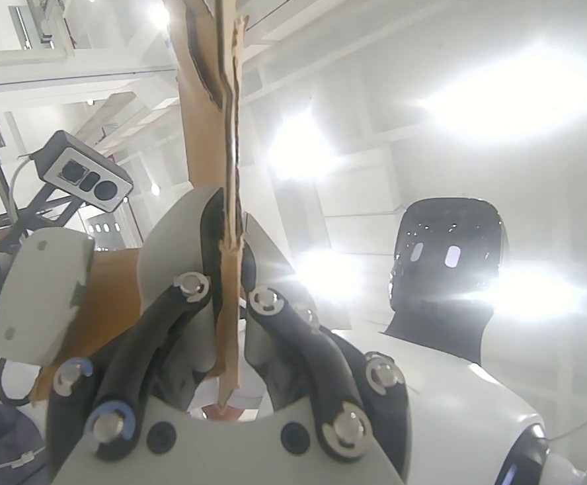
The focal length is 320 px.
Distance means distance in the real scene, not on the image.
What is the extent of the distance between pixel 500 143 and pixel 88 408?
203.51 inches

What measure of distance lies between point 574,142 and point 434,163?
1.52 m

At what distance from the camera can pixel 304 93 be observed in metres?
5.72

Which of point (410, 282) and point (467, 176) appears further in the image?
point (467, 176)

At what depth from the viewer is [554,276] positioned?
439.8 cm

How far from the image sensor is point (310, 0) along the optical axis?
177.26 inches

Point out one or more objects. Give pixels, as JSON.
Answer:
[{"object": "cardboard", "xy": [225, 135]}]

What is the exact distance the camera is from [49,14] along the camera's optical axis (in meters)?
4.82

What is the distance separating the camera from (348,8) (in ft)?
15.60

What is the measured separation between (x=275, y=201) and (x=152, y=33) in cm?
412.6

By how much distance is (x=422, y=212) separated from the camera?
0.58 m

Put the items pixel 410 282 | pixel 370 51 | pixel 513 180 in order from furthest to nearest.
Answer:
pixel 370 51 > pixel 513 180 > pixel 410 282

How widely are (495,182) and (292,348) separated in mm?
5161

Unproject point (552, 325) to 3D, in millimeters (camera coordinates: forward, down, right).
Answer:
(4561, 1052, 3294)

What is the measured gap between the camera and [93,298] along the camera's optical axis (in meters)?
0.15

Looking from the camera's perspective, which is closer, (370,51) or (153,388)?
(153,388)

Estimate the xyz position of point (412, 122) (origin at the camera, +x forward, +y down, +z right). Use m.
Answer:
(4.871, -1.759, 1.733)

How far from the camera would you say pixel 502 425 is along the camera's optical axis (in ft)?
1.09
